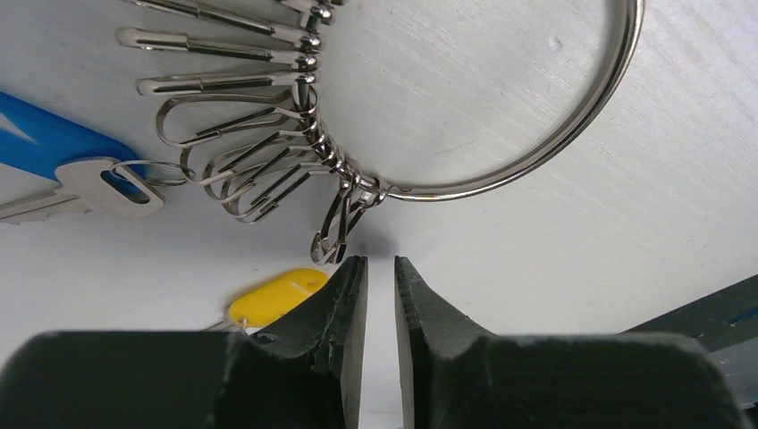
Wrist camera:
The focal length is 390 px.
- To centre the silver key at (85,194) in the next shot, should the wrist yaw right or left?
- Left
- Suppose the image is cut down the middle and the two halves trade places. Would the blue-headed key at (46,142) then sit in the right-hand half?
- Yes
